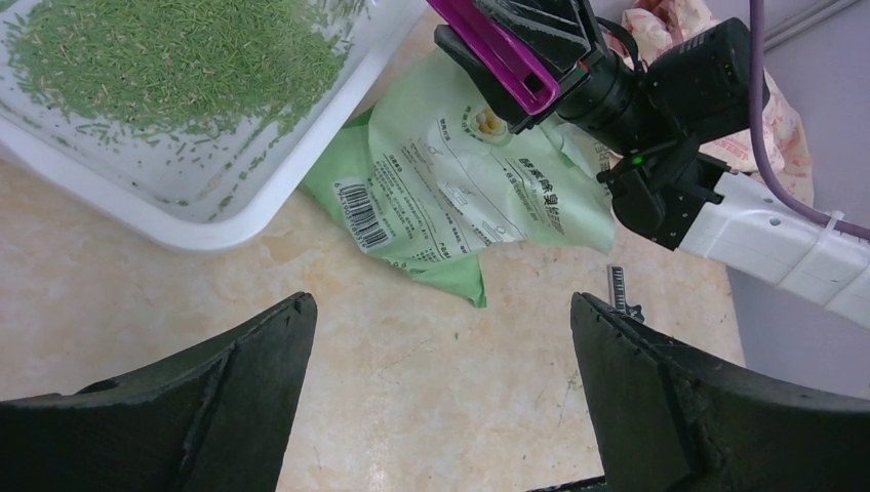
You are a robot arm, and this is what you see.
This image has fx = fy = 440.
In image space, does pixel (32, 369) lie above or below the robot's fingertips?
below
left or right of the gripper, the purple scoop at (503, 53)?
right
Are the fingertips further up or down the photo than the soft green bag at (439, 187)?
down
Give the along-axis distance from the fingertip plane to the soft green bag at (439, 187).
about 20.0 centimeters
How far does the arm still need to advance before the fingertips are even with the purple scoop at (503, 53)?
about 17.5 centimeters
